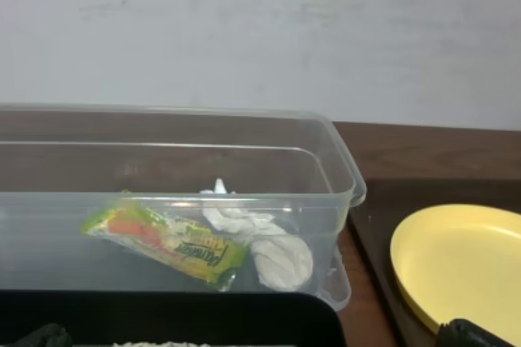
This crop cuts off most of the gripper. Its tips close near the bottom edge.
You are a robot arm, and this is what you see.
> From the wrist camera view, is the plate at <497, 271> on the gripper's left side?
No
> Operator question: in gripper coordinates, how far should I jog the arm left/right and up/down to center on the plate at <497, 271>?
Right 8.0 inches, then down 5.7 inches
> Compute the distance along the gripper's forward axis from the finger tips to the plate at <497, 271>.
8.7 inches
